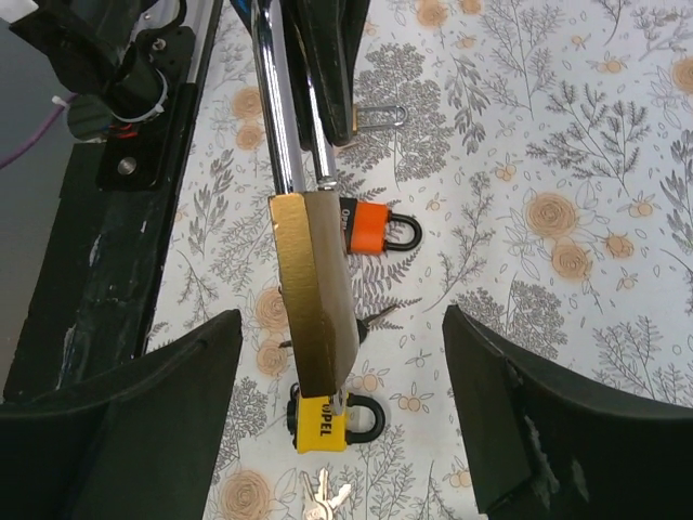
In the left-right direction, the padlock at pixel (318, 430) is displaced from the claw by 18 millimeters to the left.
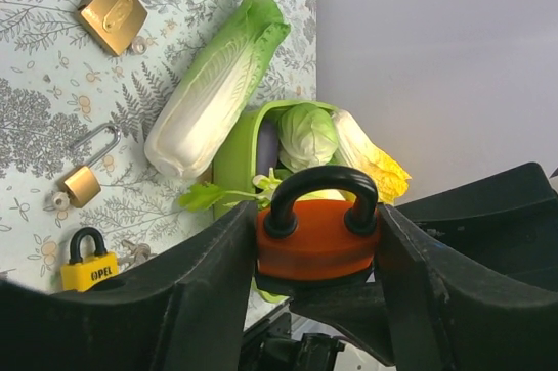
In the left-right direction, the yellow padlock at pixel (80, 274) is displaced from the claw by 200 millimeters to the left.
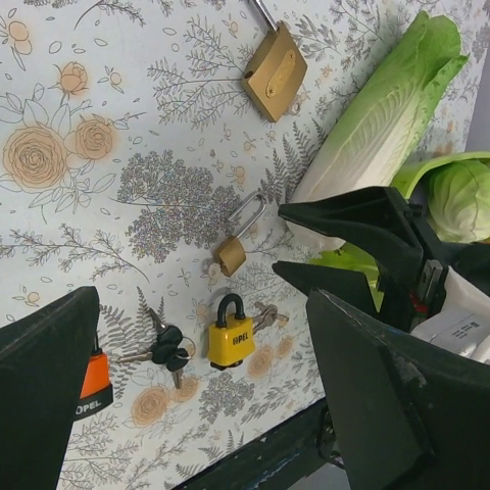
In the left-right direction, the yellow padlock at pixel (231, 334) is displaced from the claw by 24 millimeters to the right.
